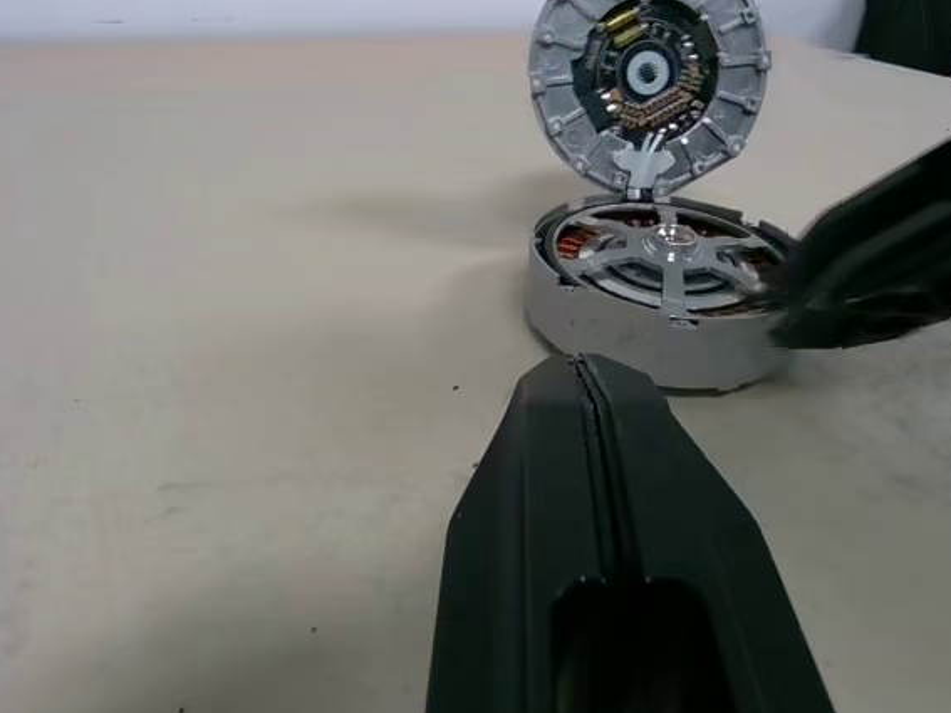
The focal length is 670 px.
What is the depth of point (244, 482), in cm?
16.3
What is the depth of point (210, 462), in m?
0.168
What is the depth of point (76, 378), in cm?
19.2
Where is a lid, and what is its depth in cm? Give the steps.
Pixel: (648, 62)
Endpoints: (543, 125), (755, 7)
Apparent span = √((755 - 543)² + (125 - 7)²) = 243 px
True span ≈ 8.4 cm
Distance from the camera = focal length × true span / apparent span = 670 × 8.4 / 243 = 23.2 cm
